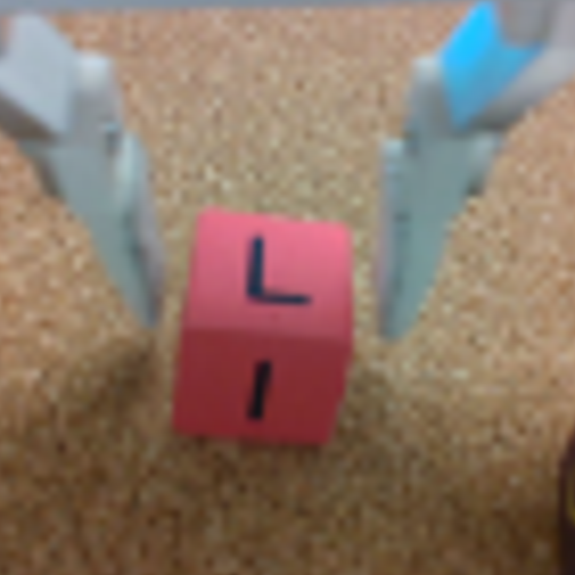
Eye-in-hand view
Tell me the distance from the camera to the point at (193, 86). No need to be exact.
11 inches
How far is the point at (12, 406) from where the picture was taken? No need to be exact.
8 inches
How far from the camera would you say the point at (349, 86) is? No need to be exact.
12 inches
